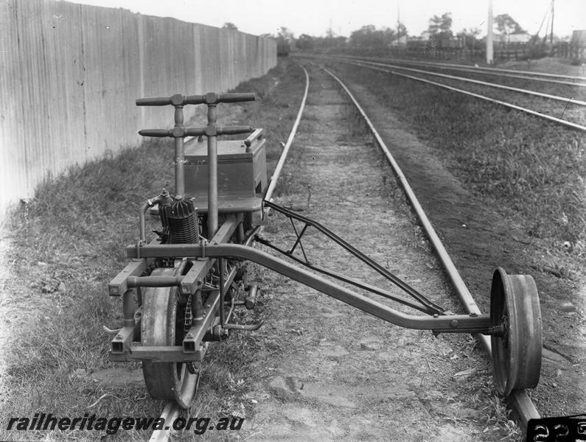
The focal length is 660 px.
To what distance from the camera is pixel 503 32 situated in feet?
209

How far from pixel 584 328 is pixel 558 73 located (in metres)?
31.0

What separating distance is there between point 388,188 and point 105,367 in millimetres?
6460

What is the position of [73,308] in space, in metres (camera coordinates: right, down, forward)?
(-1.76, 0.70, 5.29)

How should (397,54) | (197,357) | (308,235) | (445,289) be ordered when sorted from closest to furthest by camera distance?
(197,357) < (445,289) < (308,235) < (397,54)

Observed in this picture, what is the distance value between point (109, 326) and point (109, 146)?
638 centimetres

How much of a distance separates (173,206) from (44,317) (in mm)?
1888

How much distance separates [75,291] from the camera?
18.9ft

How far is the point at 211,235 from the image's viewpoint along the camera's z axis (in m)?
4.24

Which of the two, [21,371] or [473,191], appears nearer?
[21,371]

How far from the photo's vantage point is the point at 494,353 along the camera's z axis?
4.25 metres

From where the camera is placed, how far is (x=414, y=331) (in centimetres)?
516

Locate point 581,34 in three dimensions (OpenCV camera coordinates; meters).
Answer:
(16.92, -10.97, 38.69)

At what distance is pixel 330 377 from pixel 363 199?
213 inches

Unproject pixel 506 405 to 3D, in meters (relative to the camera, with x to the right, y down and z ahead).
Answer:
(1.29, 1.11, 3.98)

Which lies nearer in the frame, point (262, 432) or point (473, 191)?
point (262, 432)

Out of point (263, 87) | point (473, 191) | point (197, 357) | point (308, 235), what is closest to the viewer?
point (197, 357)

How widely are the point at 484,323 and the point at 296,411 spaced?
51.3 inches

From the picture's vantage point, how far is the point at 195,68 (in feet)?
64.5

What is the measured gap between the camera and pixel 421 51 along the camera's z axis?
5244cm

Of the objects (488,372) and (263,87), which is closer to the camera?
(488,372)

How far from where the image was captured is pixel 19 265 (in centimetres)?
606

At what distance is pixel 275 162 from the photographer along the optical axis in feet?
40.0
